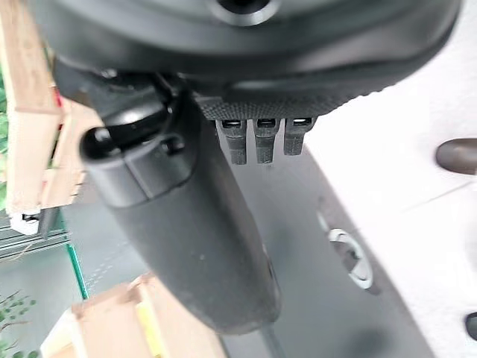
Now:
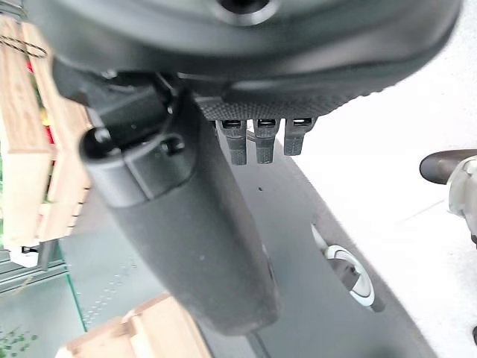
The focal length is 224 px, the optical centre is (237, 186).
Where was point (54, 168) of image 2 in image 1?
[61, 132]
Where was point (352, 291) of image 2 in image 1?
[351, 273]
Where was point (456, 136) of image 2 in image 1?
[473, 126]
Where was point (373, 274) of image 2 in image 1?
[372, 259]
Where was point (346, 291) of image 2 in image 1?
[346, 273]
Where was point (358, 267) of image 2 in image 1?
[358, 251]
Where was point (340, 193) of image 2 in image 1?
[348, 178]
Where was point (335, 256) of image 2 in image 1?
[337, 239]
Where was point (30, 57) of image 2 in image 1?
hidden
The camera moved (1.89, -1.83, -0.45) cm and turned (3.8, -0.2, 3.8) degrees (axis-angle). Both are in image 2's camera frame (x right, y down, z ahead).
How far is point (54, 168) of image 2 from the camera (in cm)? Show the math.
Same point in image 1: (61, 132)
Lens distortion: small
Without the rotation = (61, 132) rotated by (-3.8, 0.2, -3.8) degrees = (62, 159)
Shift in y = 159 - 168 = -9 px, too small to triangulate
Estimated depth ≈ 43.0 cm
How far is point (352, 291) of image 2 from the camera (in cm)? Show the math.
Same point in image 1: (351, 273)
Lens distortion: small
Without the rotation = (351, 273) rotated by (-3.8, 0.2, -3.8) degrees = (361, 283)
Shift in x = 361 - 352 = 9 px, too small to triangulate
Estimated depth ≈ 50.8 cm
